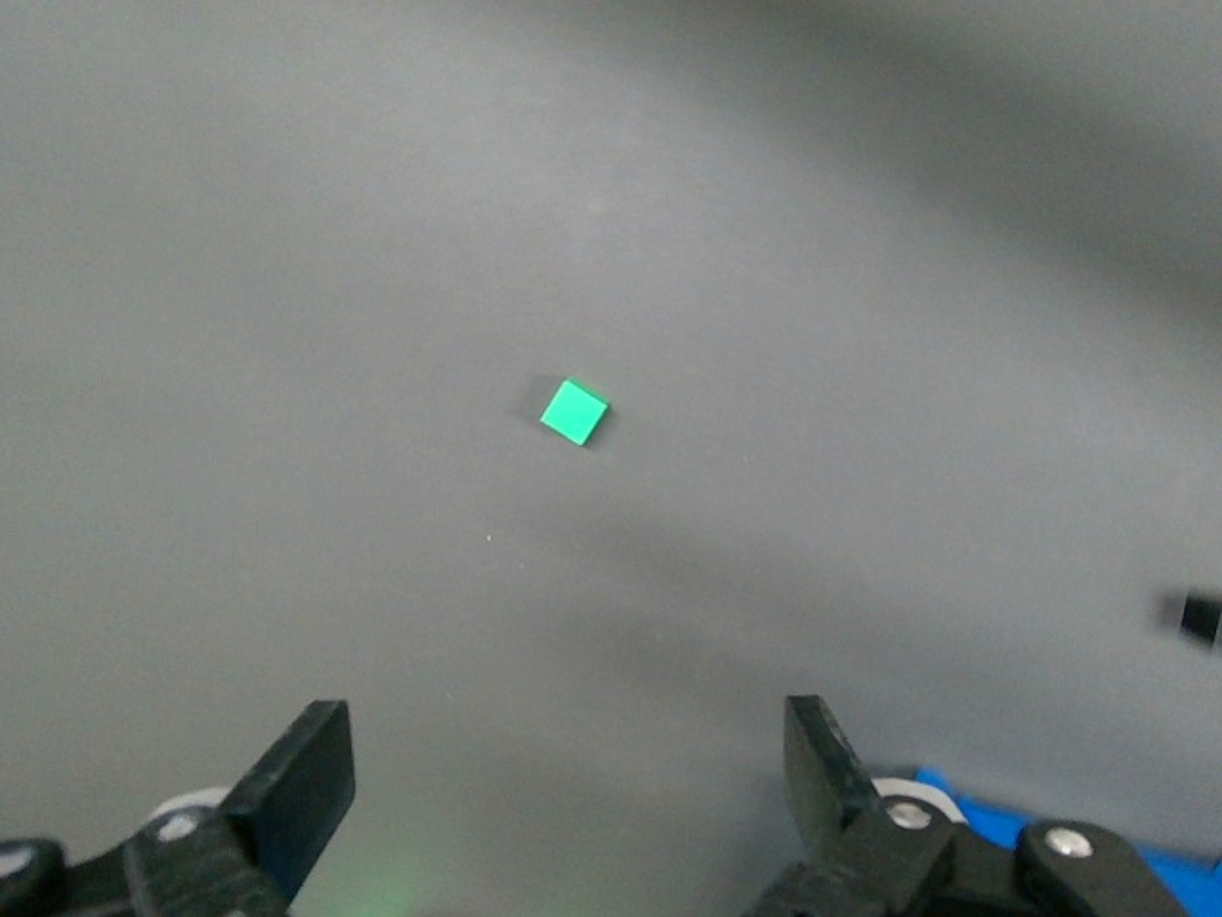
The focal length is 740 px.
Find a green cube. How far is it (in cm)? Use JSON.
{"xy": [575, 411], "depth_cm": 56.3}
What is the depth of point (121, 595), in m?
0.618
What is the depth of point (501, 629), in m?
0.612
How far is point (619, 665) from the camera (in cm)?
61.4
